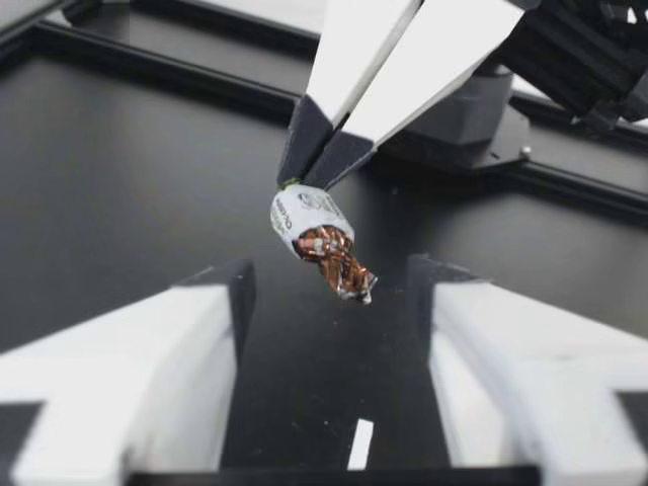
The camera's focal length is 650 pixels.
Okay, how far behind point (x=272, y=303) does point (x=555, y=265) sit? (Unit: cm) -> 9.6 cm.
i need the depth for point (x=127, y=282)
(Unit: cm) -> 43.0 cm.
depth from camera for point (x=515, y=144)
(Unit: cm) -> 64.2 cm.
